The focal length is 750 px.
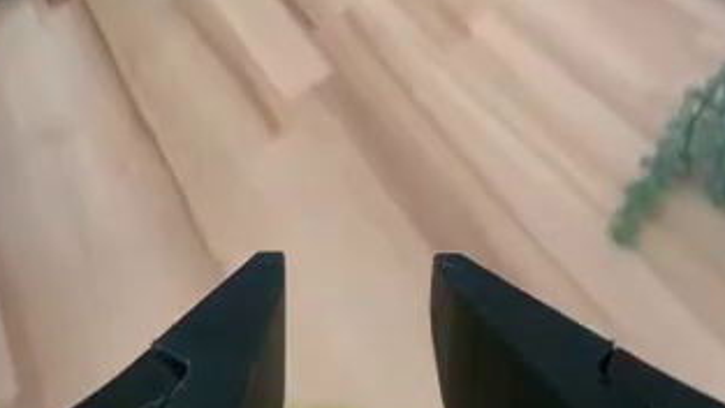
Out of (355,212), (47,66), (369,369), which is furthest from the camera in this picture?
(47,66)

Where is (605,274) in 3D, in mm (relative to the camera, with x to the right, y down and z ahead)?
(129, 37, 417)

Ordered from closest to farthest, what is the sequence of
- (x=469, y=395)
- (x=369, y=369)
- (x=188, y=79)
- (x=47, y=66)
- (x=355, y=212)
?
(x=469, y=395) < (x=369, y=369) < (x=355, y=212) < (x=188, y=79) < (x=47, y=66)

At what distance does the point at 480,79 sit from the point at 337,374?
0.727 ft

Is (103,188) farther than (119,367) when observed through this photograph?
Yes

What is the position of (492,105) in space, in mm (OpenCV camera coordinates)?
(83, -65, 495)

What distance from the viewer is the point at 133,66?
580 mm

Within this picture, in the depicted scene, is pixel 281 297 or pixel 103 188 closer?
pixel 281 297

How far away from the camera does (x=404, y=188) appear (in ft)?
1.540

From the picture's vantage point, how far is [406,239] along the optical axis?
449 millimetres

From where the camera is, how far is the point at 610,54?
503 mm

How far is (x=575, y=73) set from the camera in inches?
19.64

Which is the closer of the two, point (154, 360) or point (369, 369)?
point (154, 360)

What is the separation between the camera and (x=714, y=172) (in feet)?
1.374

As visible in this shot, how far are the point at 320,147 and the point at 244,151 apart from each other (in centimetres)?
5.4

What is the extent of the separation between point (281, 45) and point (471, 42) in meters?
0.142

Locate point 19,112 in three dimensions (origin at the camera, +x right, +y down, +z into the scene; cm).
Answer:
(-27.5, -7.3, 57.4)

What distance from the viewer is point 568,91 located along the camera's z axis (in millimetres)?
491

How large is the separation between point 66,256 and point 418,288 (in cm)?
23.3

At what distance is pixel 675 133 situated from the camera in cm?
43.6

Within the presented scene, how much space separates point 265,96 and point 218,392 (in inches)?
19.05

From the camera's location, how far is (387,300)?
1.405 feet

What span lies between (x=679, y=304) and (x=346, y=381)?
0.176 metres
